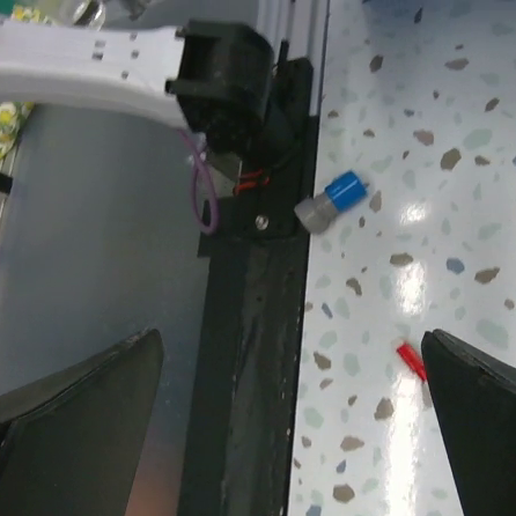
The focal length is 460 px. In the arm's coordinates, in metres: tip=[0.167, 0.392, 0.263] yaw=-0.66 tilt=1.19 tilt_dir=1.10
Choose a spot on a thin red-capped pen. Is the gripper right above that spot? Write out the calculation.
Thin red-capped pen: at (405, 352)
Spot straight below the gripper: (429, 381)
Offset right in the image: about -0.015 m
Offset up in the image: about 0.023 m
Image right, in the arm's axes = (cos(yaw), sin(yaw)) = (cos(-0.66), sin(-0.66)) = (0.790, -0.613)
Image up, in the arm's axes = (-sin(yaw), cos(yaw)) = (0.613, 0.790)
Move = offset right * image right + offset up * image up = -0.015 * (0.790, -0.613) + 0.023 * (0.613, 0.790) = (0.002, 0.027) m
Goal = tip + move = (0.167, 0.392) + (0.002, 0.027) = (0.169, 0.419) m
Distance to move = sqrt(0.002^2 + 0.027^2) = 0.027 m
Lined up (within 0.02 m)? 0.027 >= 0.02, so no
